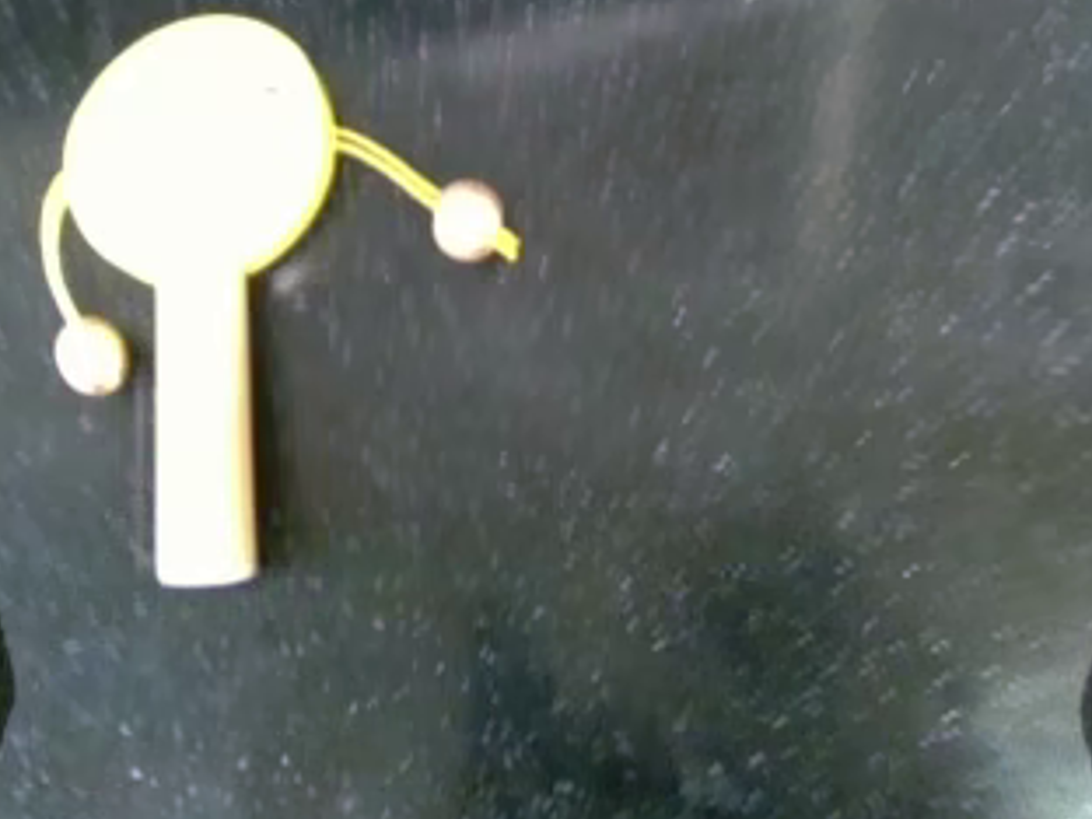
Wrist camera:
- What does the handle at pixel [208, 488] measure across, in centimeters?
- Approx. 1.5 cm
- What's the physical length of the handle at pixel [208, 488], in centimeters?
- Approx. 5.0 cm
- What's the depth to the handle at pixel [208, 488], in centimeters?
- Approx. 17.8 cm
